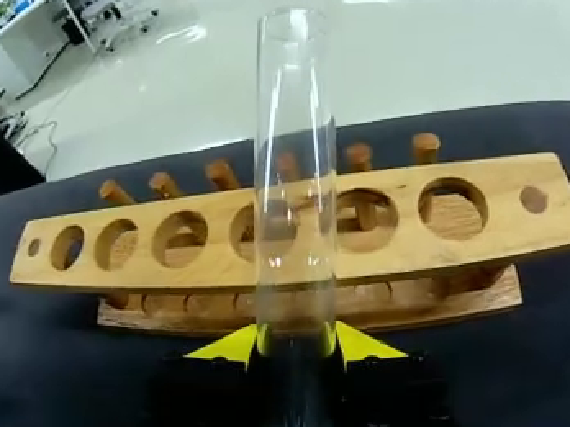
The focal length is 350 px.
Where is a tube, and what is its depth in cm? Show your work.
Position in the image: (297, 123)
Edge pixels: (256, 291), (333, 291)
Size in pixels = 333 - 256 = 77 px
Actual size ~ 2.2 cm
Depth = focal length * actual size / size in pixels = 350 * 2.2 / 77 = 10.0 cm
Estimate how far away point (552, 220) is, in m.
0.09
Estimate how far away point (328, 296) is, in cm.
9.7
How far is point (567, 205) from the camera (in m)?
0.09
